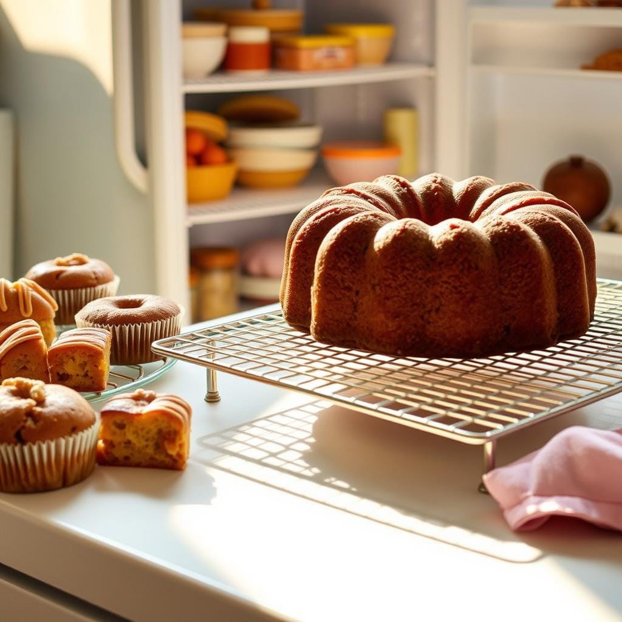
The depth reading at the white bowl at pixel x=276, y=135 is 230.1cm.
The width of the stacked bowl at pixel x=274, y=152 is 12.9cm.
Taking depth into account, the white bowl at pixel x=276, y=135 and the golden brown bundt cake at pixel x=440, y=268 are 122.9cm apart.
